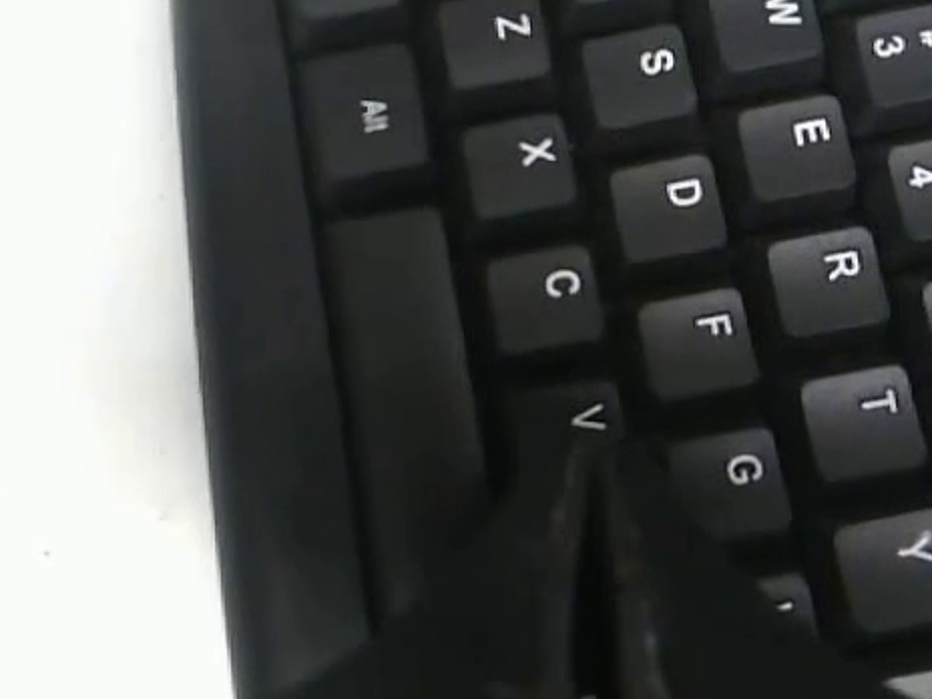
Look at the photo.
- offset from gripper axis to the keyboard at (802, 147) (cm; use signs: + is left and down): [-2.9, -4.4]
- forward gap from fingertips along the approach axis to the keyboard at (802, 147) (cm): 3.2
